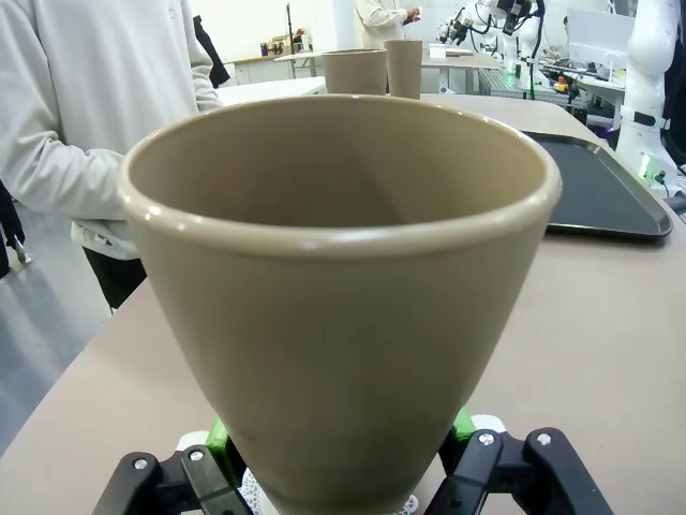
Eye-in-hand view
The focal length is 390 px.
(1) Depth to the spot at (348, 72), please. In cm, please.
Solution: 44.2 cm
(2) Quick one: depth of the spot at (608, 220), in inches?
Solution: 14.4 in
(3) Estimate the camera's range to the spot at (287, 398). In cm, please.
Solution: 6.4 cm
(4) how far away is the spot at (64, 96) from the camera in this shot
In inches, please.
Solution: 15.7 in
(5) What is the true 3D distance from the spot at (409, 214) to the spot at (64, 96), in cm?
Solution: 54.1 cm
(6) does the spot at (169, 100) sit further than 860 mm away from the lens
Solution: no
